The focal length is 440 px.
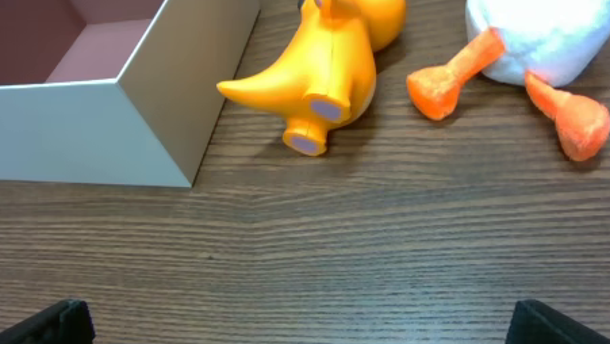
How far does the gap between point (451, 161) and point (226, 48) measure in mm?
173

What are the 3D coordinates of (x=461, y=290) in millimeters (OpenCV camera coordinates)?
(72, 55, 205)

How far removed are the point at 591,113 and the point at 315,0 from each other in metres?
0.151

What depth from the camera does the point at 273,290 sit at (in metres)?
0.222

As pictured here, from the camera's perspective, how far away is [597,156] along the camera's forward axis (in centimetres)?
23.2

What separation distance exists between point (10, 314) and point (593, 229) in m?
0.308

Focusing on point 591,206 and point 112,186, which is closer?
point 591,206

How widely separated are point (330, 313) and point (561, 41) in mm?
184

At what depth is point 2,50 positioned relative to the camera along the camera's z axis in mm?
341

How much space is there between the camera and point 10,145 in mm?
266

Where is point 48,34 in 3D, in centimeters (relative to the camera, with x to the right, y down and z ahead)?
(-23.0, -12.3, 38.2)

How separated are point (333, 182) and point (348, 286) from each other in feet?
0.208

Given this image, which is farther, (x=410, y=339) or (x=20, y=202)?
(x=20, y=202)

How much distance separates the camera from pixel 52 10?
385 millimetres

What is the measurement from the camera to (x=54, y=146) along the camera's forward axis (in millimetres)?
258

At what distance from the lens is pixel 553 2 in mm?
226

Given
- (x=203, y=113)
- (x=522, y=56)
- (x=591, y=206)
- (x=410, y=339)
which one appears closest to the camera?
(x=410, y=339)

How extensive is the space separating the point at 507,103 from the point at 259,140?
15.4 cm

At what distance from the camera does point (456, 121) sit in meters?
0.264

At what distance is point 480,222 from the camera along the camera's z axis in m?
0.223

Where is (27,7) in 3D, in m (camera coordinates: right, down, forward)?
(-0.237, -0.140, 0.363)

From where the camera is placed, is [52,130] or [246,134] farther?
[246,134]

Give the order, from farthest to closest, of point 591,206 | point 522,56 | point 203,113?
point 203,113, point 522,56, point 591,206
